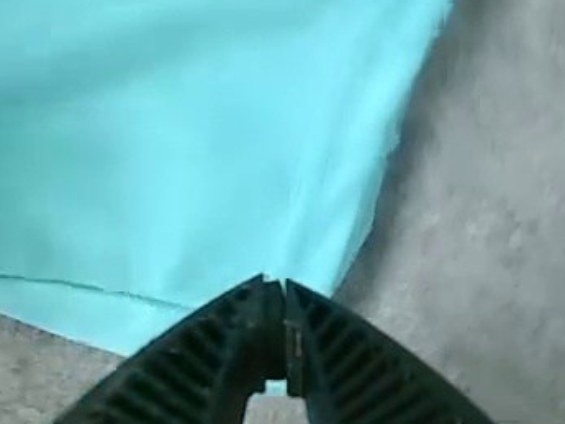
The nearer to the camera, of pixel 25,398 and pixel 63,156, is pixel 63,156.
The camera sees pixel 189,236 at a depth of 21.4 cm.
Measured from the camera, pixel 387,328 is 22.7 cm away.
